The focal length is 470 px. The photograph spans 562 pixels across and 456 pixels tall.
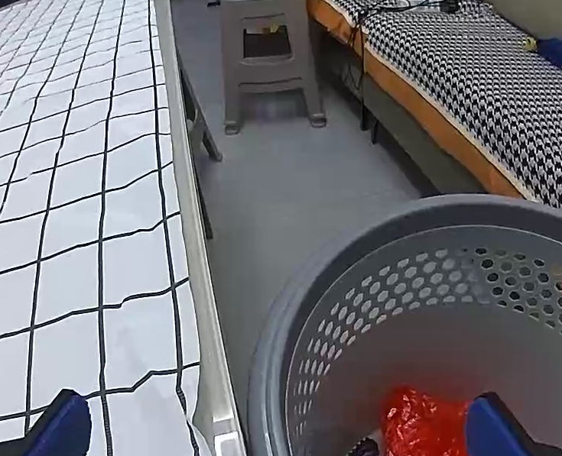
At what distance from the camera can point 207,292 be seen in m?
0.217

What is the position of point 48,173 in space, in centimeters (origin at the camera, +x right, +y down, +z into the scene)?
(-16.2, -4.0, 29.9)

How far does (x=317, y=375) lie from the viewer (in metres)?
0.271

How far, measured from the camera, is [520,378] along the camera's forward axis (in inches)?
12.94

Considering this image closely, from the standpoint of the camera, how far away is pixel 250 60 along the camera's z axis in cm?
158.7

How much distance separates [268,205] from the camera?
4.556 feet

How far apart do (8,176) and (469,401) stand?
41.2cm

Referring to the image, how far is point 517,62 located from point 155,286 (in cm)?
115.9

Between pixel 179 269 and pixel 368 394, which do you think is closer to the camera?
pixel 179 269

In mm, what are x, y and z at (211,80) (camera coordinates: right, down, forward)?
(-307, -660, 2006)

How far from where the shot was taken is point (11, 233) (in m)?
0.257

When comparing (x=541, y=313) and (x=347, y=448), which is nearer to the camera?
(x=541, y=313)

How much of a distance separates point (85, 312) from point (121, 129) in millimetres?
168

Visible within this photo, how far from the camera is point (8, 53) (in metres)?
0.548

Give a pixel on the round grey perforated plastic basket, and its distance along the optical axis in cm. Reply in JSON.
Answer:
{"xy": [493, 227], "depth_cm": 28.4}

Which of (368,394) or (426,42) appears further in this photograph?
(426,42)

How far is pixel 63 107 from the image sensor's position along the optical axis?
376 mm

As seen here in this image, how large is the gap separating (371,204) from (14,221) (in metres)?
1.177
